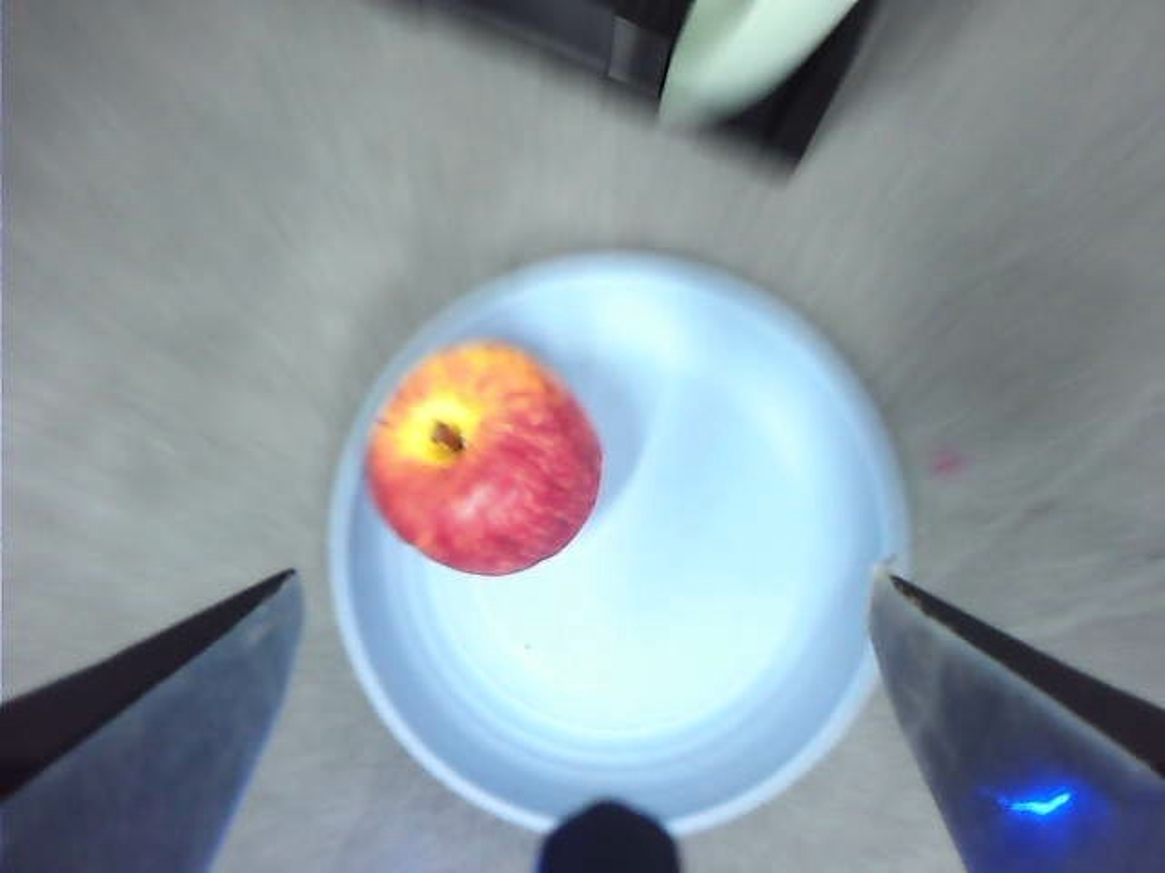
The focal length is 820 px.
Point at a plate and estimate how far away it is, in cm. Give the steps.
Location: (674, 664)
Edge pixels: (329, 535), (904, 550)
Size in the image = sqrt((904 - 329)**2 + (550 - 535)**2) = 575 px
Physical size ~ 21.3 cm
Distance from the camera = focal length * physical size / size in the image = 820 * 21.3 / 575 = 30.4 cm
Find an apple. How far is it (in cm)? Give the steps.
Location: (483, 468)
Edge pixels: (402, 380), (565, 543)
Size in the image = sqrt((565 - 402)**2 + (543 - 380)**2) = 231 px
Physical size ~ 7.4 cm
Distance from the camera = focal length * physical size / size in the image = 820 * 7.4 / 231 = 26.3 cm
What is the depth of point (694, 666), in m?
0.309
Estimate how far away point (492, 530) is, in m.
0.249
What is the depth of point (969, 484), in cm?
32.1
